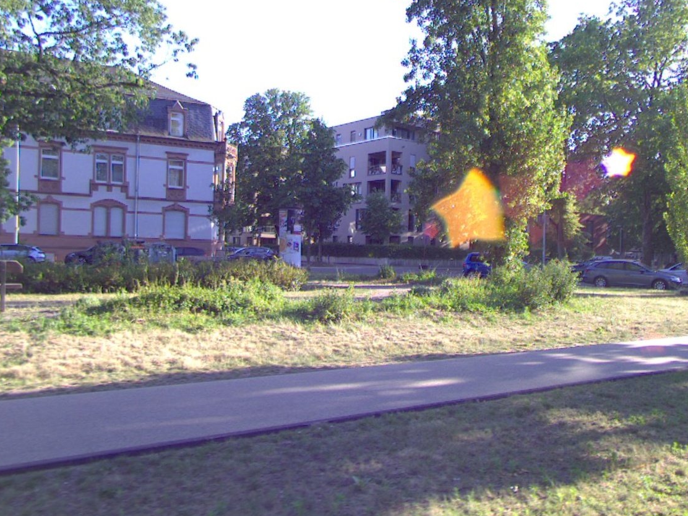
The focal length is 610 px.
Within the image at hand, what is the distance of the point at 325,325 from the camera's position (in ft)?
31.6

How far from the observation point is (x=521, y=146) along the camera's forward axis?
931 inches

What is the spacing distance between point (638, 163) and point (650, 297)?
74.3 ft

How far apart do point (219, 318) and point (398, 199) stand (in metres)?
57.3

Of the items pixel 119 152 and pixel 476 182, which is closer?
pixel 476 182

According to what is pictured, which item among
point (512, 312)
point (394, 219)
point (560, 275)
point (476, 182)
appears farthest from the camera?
point (394, 219)

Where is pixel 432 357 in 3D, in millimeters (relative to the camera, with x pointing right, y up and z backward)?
(1122, -1205, -7721)

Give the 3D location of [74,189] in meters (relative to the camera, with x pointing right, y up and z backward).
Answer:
(-19.32, 4.75, -43.28)

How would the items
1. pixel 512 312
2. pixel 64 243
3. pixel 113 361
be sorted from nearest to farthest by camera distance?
pixel 113 361
pixel 512 312
pixel 64 243

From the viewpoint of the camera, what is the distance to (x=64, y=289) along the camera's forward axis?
561 inches

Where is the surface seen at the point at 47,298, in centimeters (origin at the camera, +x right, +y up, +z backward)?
(-579, -76, -1179)

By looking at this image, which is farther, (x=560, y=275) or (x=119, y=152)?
(x=119, y=152)

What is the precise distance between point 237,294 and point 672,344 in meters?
7.10

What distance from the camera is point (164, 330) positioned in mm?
8142

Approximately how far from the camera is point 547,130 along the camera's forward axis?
69.7ft

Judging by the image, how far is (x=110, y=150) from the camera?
44.7m

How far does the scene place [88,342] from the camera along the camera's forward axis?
24.4 ft

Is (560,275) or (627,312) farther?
(560,275)

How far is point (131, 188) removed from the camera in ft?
148

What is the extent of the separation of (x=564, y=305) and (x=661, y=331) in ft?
9.11

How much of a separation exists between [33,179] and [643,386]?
4375 cm

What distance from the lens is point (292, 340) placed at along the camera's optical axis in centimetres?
854

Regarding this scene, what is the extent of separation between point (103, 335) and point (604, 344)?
23.8ft
